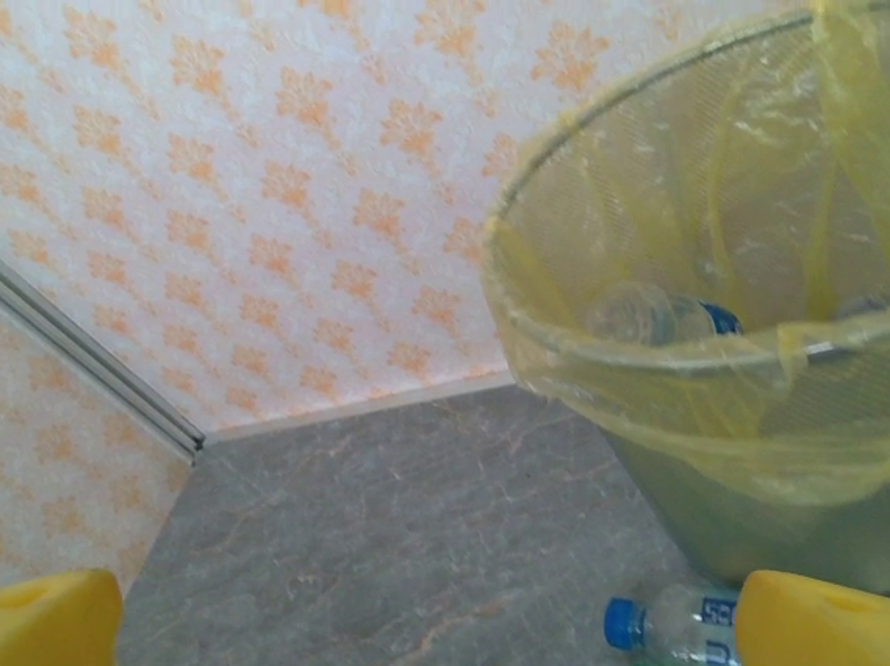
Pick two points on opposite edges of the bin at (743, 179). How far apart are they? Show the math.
Actual size ~ 33.5 cm
Edges: (703, 44), (703, 568)
Size in pixels = 568 - 44 = 524 px
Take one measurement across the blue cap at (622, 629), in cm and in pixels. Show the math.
Actual size ~ 3.2 cm
Edges: (622, 599), (622, 649)
Size in pixels = 649 - 599 = 50 px
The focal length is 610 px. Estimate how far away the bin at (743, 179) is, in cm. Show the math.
Distance from the camera = focal length * actual size / size in pixels = 610 * 33.5 / 524 = 39.0 cm
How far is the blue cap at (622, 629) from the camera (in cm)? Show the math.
Distance from the camera = focal length * actual size / size in pixels = 610 * 3.2 / 50 = 39.0 cm
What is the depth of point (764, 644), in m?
0.087
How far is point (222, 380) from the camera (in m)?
0.850
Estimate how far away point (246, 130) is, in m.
0.559
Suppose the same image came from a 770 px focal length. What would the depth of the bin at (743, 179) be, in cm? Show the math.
Distance from the camera = focal length * actual size / size in pixels = 770 * 33.5 / 524 = 49.2 cm
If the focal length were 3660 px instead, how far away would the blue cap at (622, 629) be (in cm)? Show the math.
Distance from the camera = focal length * actual size / size in pixels = 3660 * 3.2 / 50 = 234.2 cm
